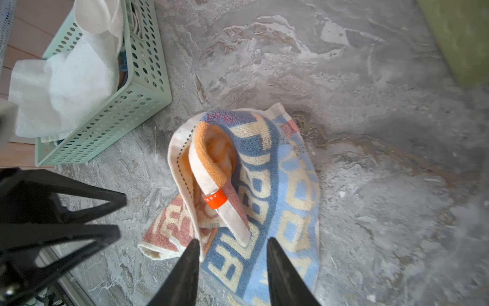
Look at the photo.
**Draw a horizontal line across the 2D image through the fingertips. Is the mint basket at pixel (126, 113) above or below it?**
above

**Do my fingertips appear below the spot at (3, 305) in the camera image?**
no

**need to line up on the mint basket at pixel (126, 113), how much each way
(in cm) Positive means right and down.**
-17.2, -1.0

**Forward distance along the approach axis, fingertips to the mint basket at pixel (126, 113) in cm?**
21.8

